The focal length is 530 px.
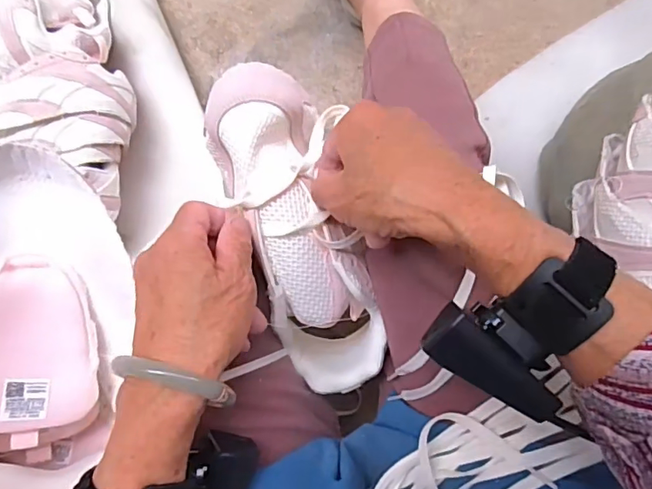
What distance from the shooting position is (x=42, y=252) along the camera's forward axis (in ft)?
1.140

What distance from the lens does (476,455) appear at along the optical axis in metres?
0.313

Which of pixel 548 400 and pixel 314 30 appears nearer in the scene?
pixel 548 400

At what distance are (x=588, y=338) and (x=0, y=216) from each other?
337mm

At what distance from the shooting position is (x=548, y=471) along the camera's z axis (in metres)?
0.301

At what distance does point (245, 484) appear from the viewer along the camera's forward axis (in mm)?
320

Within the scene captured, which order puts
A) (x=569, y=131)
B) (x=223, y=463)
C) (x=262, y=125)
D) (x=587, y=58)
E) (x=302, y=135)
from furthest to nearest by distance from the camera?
(x=587, y=58), (x=569, y=131), (x=302, y=135), (x=262, y=125), (x=223, y=463)

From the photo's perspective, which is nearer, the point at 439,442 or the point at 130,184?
the point at 439,442

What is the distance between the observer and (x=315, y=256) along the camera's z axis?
13.72 inches

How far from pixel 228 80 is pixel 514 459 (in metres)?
0.292

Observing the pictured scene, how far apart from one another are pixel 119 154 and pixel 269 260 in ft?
1.326

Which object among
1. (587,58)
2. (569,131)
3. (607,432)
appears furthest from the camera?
(587,58)

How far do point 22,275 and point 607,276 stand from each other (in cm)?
33.5

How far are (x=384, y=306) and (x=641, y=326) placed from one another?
6.85 inches

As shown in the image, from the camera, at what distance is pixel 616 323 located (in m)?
0.219

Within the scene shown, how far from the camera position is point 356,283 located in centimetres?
34.8

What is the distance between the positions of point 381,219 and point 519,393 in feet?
0.361

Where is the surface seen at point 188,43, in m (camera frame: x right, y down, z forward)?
(-0.187, -0.274, 0.728)

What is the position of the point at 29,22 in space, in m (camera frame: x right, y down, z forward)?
(-0.325, -0.243, 0.593)

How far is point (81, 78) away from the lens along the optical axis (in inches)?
23.99

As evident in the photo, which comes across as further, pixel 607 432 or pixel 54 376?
pixel 54 376

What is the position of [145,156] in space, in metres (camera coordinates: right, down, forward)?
(-0.234, -0.114, 0.693)

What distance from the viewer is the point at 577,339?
226mm
